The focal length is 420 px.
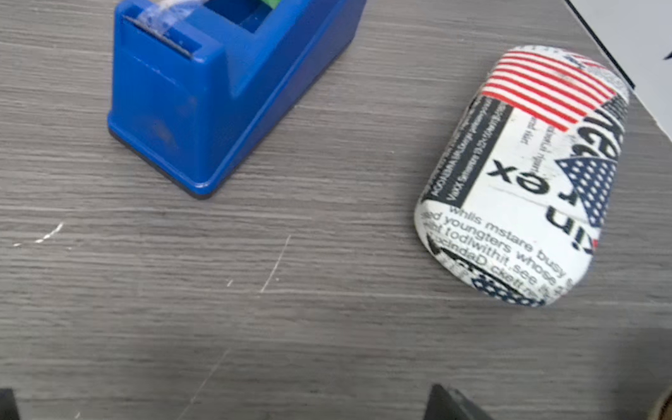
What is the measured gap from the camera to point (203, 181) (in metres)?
0.170

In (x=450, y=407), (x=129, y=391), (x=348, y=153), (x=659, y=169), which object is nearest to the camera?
(x=450, y=407)

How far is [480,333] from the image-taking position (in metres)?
0.189

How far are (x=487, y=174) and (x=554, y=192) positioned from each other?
0.025 m

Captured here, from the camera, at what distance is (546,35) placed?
35.1 centimetres

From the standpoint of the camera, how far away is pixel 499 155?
7.84 inches

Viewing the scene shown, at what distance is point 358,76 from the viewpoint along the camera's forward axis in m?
0.256

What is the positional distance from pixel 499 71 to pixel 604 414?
0.145 meters

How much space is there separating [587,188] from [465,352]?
81mm

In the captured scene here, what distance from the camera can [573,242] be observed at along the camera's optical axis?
0.184 m

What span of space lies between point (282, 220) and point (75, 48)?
0.487 ft

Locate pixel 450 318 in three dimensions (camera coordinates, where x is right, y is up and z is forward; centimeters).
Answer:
(4.2, -3.9, 18.8)

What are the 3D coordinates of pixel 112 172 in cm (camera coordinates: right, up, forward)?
(-9.9, 1.5, 17.2)

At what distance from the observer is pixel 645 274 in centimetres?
23.5

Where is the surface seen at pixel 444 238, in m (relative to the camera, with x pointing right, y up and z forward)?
(0.040, -0.009, 0.187)

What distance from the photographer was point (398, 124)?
0.241m

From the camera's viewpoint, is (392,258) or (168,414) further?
(392,258)

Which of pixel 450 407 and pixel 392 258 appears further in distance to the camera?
pixel 392 258

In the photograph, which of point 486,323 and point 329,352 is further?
point 486,323

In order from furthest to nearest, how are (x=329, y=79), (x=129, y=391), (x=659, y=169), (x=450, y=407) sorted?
(x=659, y=169) → (x=329, y=79) → (x=129, y=391) → (x=450, y=407)

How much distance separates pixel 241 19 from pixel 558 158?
0.480ft

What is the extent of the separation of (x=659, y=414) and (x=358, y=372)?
0.099 metres

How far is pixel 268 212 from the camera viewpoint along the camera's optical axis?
186mm
